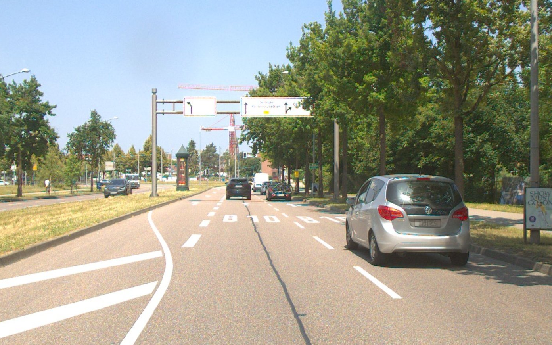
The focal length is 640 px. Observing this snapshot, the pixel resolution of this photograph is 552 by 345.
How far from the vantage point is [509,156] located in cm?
4041

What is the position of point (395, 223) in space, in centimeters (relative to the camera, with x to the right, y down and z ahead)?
(197, 81, 1059)

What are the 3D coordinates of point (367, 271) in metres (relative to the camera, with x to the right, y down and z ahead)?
(1.52, 1.58, 10.71)

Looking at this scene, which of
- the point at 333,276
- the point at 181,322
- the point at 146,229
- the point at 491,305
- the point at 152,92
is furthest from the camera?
the point at 152,92

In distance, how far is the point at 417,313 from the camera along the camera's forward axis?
746cm

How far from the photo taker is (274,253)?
13343 millimetres

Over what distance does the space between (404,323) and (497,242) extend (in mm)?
8062

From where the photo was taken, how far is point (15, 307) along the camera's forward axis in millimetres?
7478

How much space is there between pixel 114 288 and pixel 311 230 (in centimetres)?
1108

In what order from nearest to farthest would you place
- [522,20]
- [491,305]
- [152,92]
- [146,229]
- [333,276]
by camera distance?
[491,305] < [333,276] < [522,20] < [146,229] < [152,92]

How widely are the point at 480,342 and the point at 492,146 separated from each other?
44977mm

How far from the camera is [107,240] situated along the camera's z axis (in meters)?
15.5

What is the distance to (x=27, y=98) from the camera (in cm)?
5711

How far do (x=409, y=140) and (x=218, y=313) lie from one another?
42457 millimetres

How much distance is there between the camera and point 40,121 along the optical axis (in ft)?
188

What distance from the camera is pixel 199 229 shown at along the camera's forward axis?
1938 cm

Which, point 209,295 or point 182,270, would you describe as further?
point 182,270

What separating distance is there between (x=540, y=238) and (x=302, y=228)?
7.72 m

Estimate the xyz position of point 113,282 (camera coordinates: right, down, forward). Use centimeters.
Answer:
(-237, 153, 927)

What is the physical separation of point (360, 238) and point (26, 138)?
50.9m

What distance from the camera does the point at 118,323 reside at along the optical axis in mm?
6694

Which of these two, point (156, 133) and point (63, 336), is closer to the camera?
point (63, 336)

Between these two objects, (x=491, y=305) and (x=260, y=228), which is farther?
(x=260, y=228)
